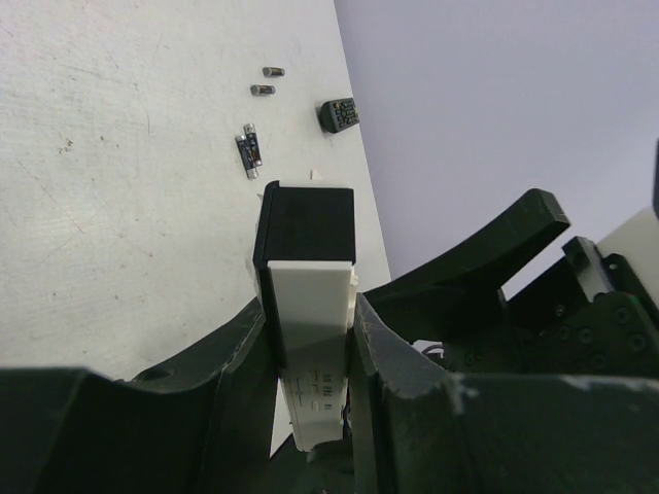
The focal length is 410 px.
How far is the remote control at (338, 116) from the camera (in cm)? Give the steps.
True size ≈ 4.5 cm
Endpoints: (333, 100), (343, 129)
Size in pixels = sqrt((343 - 333)^2 + (129 - 100)^2) = 31 px
Distance = focal length * true size / size in pixels = 410 * 4.5 / 31 = 59.5 cm
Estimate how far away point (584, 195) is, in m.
0.70
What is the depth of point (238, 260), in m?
0.36
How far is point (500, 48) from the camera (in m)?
0.72
